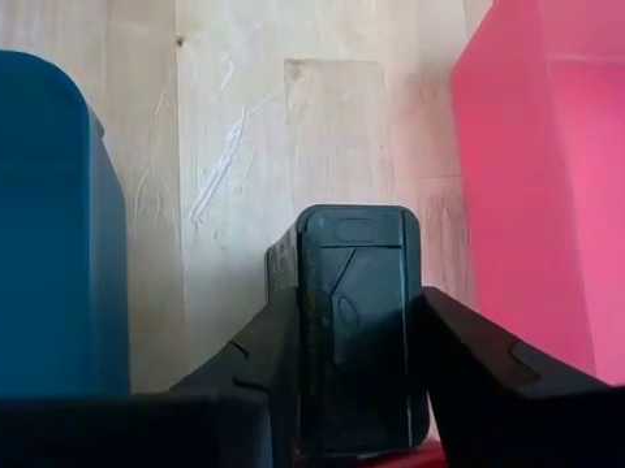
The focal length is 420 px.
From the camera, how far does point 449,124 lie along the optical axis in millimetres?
202

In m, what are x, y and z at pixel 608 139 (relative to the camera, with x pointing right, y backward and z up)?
(0.154, -0.217, 0.049)

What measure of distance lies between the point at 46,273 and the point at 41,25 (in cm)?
10.2

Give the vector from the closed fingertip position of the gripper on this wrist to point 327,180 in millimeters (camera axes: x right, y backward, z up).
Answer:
(-5, -78, 43)

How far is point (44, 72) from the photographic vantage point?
0.11 meters

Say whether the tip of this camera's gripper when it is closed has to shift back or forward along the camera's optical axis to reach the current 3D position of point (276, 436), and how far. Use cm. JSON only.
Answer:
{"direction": "back", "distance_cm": 3.9}

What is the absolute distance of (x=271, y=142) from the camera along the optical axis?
184 millimetres

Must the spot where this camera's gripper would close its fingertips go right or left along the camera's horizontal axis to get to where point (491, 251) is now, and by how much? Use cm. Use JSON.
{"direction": "right", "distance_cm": 6.4}

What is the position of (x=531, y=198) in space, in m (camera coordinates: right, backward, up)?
(0.079, -0.151, 0.013)

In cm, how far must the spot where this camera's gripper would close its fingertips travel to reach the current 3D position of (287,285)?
2.1

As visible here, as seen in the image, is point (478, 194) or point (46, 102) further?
point (478, 194)

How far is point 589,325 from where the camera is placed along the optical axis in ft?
0.65

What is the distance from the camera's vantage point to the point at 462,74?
0.638 feet

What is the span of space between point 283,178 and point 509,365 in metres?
0.13

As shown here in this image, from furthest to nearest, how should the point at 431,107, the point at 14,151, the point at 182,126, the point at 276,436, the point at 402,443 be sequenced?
the point at 431,107 > the point at 182,126 > the point at 14,151 > the point at 402,443 > the point at 276,436

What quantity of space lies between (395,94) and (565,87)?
94 mm

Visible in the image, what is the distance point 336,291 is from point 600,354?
6.72 inches

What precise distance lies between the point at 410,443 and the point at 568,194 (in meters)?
0.17

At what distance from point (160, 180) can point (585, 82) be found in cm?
21.7

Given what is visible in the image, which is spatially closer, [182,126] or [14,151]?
[14,151]

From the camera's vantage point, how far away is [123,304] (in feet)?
0.49

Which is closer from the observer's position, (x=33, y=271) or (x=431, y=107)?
(x=33, y=271)

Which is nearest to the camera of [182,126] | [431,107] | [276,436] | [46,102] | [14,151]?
[276,436]

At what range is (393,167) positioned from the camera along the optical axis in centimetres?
19.4

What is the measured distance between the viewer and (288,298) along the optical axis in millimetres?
99

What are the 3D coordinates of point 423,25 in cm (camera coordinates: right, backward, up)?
(5.5, -20.7, 10.3)

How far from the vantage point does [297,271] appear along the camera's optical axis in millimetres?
101
